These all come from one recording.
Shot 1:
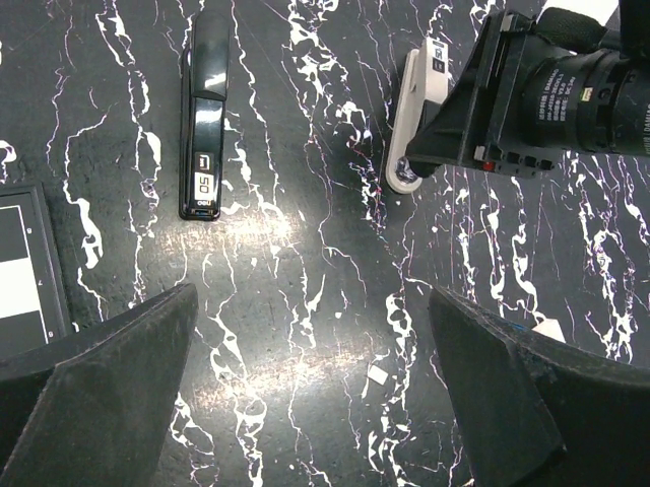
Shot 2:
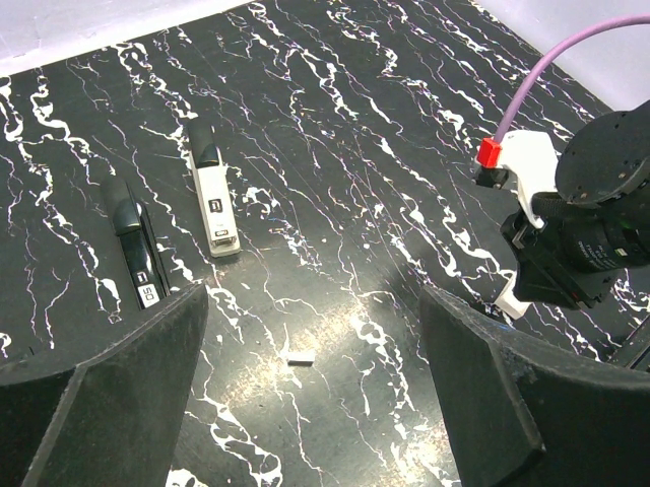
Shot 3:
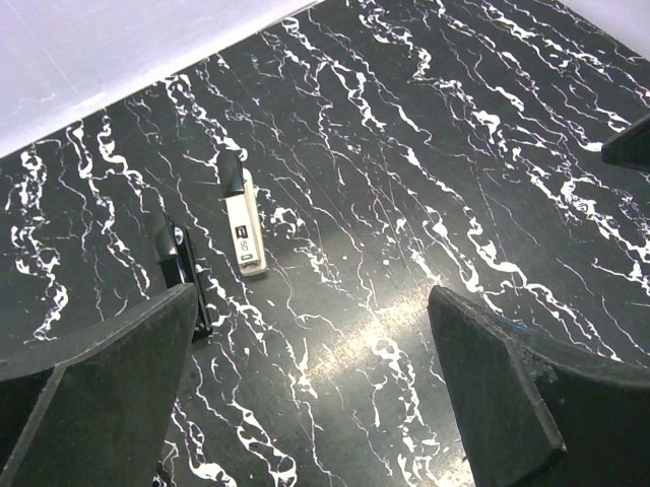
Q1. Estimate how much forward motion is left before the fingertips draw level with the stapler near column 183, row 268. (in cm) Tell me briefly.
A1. 18.7 cm.

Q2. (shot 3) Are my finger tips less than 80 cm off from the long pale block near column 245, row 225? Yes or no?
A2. yes

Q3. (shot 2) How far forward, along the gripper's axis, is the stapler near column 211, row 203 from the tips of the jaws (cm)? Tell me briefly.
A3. Around 21.4 cm to go.

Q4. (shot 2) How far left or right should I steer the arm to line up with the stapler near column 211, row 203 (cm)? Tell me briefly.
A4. Maybe 10.7 cm to the left.

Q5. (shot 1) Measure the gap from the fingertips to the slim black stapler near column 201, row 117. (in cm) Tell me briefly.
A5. About 19.5 cm.

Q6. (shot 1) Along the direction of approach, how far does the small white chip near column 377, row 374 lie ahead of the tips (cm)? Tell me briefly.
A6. Close to 6.4 cm.

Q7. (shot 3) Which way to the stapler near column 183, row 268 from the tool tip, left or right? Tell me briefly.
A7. I'd say left.

